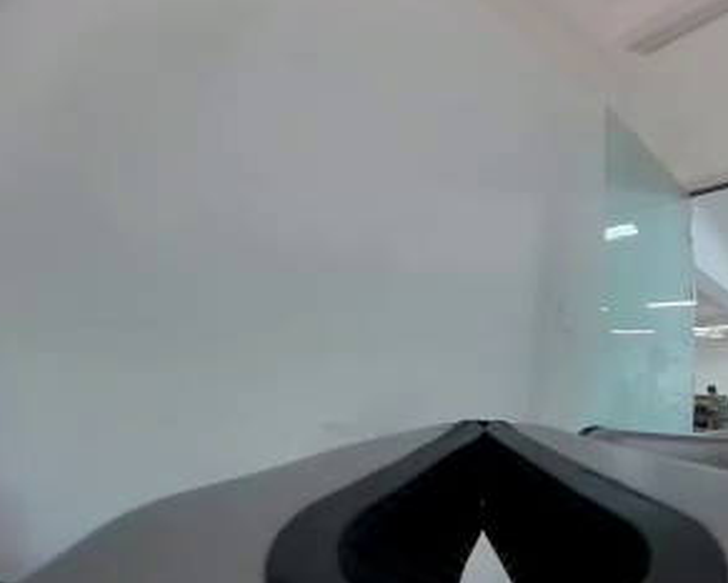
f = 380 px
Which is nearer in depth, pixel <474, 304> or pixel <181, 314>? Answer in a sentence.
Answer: Pixel <181, 314> is the nearer one.
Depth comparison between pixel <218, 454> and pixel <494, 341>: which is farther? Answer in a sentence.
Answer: It would be pixel <494, 341>.
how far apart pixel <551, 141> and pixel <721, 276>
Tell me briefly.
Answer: Somewhere around 161.0 cm.
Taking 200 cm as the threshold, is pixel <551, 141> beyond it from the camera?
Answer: No
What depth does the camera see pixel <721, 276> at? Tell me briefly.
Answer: 159.8 cm, roughly.
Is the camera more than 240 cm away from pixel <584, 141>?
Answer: No
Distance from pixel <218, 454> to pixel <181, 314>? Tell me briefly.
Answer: 27.6 cm
